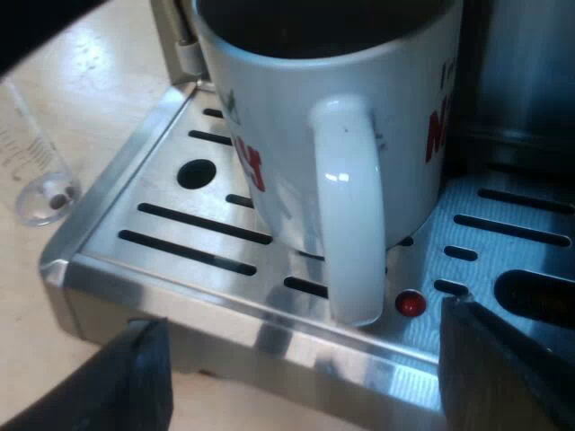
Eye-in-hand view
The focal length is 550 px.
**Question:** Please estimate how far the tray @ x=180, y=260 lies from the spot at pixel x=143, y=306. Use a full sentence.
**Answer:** From the tray @ x=180, y=260 to the spot at pixel x=143, y=306 it is 2.3 cm.

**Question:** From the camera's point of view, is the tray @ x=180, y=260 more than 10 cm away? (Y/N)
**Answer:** Y

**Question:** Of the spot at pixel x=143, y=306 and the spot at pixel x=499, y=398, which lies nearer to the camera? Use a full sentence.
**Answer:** Between the spot at pixel x=143, y=306 and the spot at pixel x=499, y=398, the one closer to the camera is the spot at pixel x=499, y=398.

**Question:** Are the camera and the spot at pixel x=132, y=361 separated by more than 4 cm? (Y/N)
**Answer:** Y

